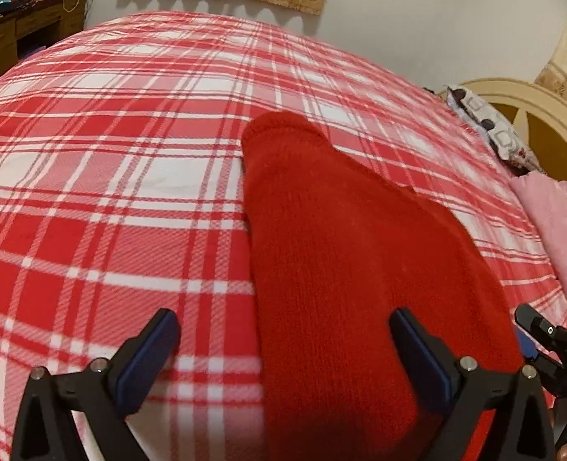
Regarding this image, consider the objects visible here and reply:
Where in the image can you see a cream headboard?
(558, 149)

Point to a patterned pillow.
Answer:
(494, 131)

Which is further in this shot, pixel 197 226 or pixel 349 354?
pixel 197 226

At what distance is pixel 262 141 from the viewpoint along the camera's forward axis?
16.3 centimetres

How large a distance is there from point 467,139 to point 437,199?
0.609 meters

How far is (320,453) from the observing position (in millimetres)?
67

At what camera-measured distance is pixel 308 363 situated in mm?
84

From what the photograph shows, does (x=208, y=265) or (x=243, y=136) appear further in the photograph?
(x=243, y=136)

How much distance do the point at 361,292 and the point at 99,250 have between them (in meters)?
0.136

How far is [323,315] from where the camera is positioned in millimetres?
92

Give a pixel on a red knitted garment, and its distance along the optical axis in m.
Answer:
(351, 253), 0.109 m

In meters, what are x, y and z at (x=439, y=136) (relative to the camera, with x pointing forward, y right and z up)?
(0.479, 0.360, 0.219)

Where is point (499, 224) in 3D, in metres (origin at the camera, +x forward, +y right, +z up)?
(0.332, 0.387, 0.014)

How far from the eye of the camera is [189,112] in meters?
0.218

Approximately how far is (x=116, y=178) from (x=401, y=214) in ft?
0.632

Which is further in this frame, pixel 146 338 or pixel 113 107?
pixel 113 107

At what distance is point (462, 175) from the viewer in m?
0.380

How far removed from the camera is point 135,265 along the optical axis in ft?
0.385

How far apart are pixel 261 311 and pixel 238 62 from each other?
15.76 inches

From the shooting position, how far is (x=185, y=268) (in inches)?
4.98
